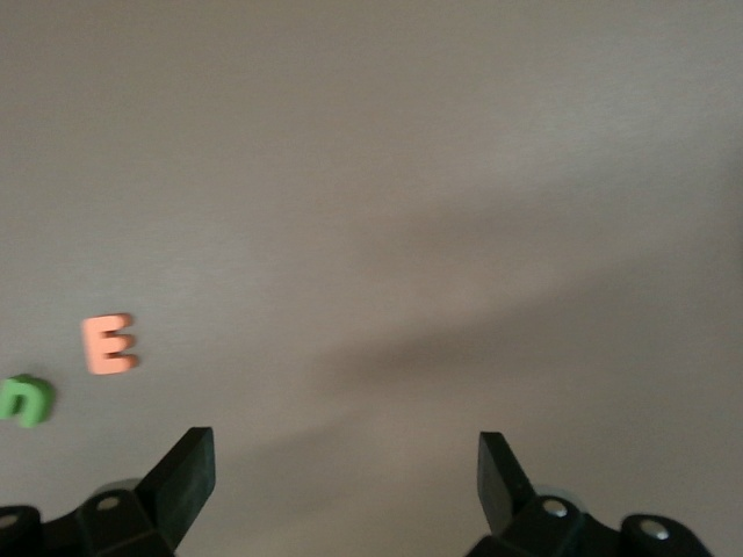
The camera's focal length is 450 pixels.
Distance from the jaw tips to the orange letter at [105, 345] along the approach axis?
About 8.0cm.

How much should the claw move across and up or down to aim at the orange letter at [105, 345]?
Left by 13.6cm, up by 2.2cm.

